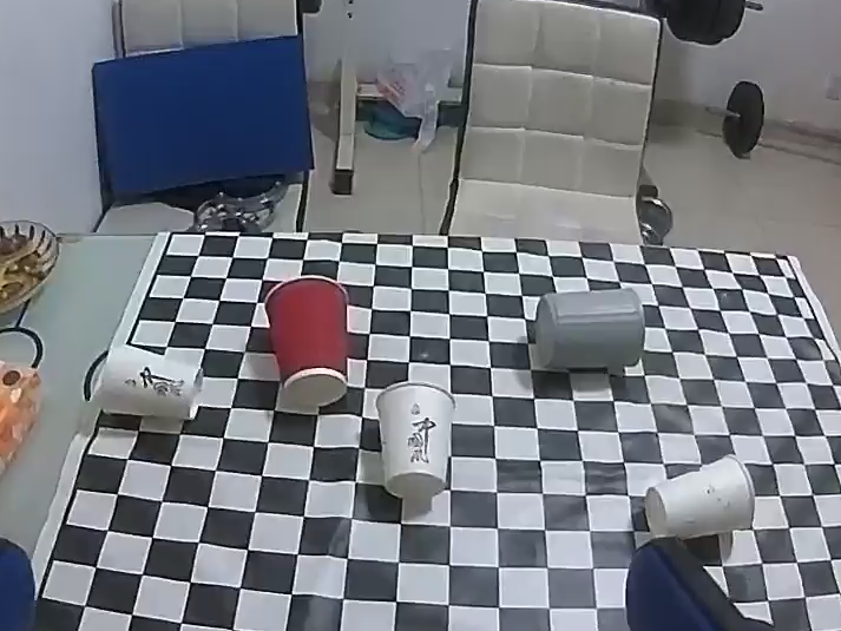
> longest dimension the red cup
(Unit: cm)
Approximately 13.8 centimetres.
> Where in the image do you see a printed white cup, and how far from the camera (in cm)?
(150,382), 68.5 centimetres
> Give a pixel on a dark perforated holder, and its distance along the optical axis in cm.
No dark perforated holder in view, so I can't say.
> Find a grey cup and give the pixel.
(589,329)
